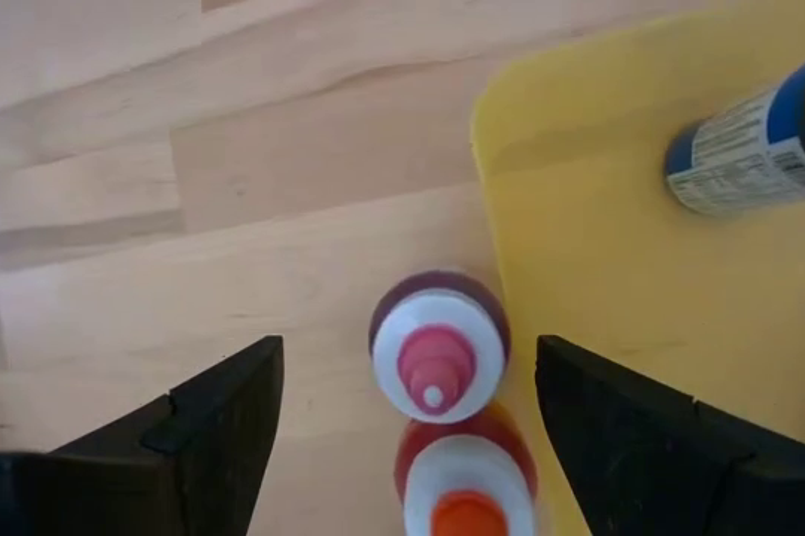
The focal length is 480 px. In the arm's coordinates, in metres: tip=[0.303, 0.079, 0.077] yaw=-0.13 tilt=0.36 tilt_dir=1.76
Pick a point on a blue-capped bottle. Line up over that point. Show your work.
Blue-capped bottle: pixel (743, 158)
Where the gripper would land: (393, 357)
Error right in the image ≈ 0.092 m
Error up in the image ≈ 0.049 m
Image right, in the arm's axes = (cos(yaw), sin(yaw)) = (cos(-0.13), sin(-0.13)) = (0.992, -0.130)
Image up, in the arm's axes = (-sin(yaw), cos(yaw)) = (0.130, 0.992)
Move = error right * image right + error up * image up = 0.092 * (0.992, -0.130) + 0.049 * (0.130, 0.992) = (0.098, 0.037) m
Goal = tip + move = (0.303, 0.079) + (0.098, 0.037) = (0.401, 0.116) m
Length of the move = sqrt(0.098^2 + 0.037^2) = 0.105 m
Lined up to begin with (within 0.02 m)? 0.105 >= 0.02, so no
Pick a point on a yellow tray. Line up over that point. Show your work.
Yellow tray: pixel (677, 289)
Where the gripper would land: (393, 357)
Error right in the image ≈ 0.104 m
Error up in the image ≈ 0.012 m
Image right, in the arm's axes = (cos(yaw), sin(yaw)) = (cos(-0.13), sin(-0.13)) = (0.992, -0.130)
Image up, in the arm's axes = (-sin(yaw), cos(yaw)) = (0.130, 0.992)
Move = error right * image right + error up * image up = 0.104 * (0.992, -0.130) + 0.012 * (0.130, 0.992) = (0.105, -0.002) m
Goal = tip + move = (0.303, 0.079) + (0.105, -0.002) = (0.408, 0.077) m
Length of the move = sqrt(0.105^2 + (-0.002)^2) = 0.105 m
Lined up to begin with (within 0.02 m)? 0.105 >= 0.02, so no
